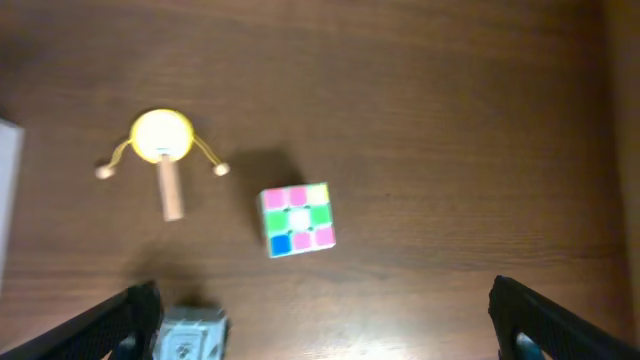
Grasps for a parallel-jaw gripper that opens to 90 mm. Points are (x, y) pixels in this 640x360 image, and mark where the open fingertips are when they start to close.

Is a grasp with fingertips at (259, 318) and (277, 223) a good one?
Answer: No

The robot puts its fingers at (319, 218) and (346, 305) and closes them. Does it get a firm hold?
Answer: No

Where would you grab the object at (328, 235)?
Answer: [[286, 174], [309, 263]]

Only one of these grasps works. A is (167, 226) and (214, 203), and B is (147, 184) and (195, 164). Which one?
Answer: B

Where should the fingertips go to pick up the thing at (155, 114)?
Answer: [[114, 158], [212, 133]]

